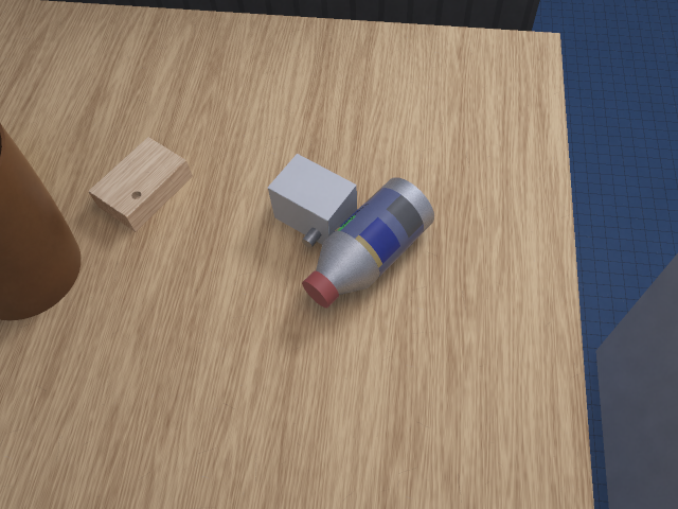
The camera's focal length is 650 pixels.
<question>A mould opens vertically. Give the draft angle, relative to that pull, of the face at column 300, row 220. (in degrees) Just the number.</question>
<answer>0</answer>
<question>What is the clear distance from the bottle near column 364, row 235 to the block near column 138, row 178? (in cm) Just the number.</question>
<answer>16.2</answer>
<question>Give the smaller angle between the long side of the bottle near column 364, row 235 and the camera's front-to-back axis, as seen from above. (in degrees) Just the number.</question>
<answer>47</answer>
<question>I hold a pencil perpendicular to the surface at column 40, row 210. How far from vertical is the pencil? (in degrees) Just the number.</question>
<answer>88</answer>
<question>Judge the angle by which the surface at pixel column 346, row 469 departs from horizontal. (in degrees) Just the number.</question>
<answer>0</answer>
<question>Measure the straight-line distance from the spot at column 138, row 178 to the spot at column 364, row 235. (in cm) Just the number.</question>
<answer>22.6</answer>
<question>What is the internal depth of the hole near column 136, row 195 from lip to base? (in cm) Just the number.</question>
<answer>0.8</answer>
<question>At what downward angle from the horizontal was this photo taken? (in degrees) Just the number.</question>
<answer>60</answer>
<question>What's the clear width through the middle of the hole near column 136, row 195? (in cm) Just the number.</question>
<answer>0.9</answer>
